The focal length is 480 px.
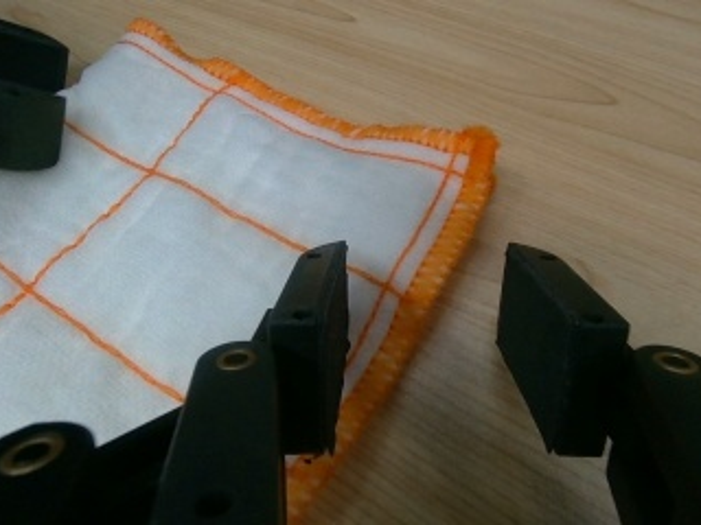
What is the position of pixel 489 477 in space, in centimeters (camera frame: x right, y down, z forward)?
(3.0, 4.6, 9.9)

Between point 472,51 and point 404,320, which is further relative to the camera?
point 472,51

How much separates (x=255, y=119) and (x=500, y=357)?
0.333ft

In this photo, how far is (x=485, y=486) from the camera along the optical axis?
98mm

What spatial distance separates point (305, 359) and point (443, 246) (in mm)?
62

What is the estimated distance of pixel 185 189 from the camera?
14.0 centimetres

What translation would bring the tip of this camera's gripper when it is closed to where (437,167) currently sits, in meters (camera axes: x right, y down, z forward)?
(0.009, -0.035, 0.021)

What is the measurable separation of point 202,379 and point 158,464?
13 mm

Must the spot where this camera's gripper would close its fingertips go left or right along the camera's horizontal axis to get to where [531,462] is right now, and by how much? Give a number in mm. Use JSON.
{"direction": "right", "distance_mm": 23}

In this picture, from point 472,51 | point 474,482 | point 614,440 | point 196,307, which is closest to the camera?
point 614,440

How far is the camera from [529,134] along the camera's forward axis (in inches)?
5.56

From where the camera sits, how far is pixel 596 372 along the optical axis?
0.225 ft

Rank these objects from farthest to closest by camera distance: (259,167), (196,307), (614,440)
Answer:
(259,167) > (196,307) > (614,440)

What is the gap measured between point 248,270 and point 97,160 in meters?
0.069

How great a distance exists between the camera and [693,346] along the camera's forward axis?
4.14 inches

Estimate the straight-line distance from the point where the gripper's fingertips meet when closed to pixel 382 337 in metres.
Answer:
0.013

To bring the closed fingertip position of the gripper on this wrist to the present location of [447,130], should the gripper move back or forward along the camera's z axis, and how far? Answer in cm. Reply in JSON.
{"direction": "forward", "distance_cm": 3.5}

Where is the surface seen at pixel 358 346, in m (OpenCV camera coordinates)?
(0.002, 0.021, 0.116)

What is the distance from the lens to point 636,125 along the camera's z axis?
13.7cm

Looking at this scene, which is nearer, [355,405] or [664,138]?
[355,405]

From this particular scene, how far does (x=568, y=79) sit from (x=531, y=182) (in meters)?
0.044

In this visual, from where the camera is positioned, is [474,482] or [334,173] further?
[334,173]

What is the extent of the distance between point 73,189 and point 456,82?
12.4 centimetres

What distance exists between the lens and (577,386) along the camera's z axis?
2.74 inches

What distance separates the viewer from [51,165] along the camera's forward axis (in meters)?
0.147

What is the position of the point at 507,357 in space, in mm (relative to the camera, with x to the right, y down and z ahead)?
(36, 22, 107)

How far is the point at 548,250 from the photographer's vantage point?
12.2cm
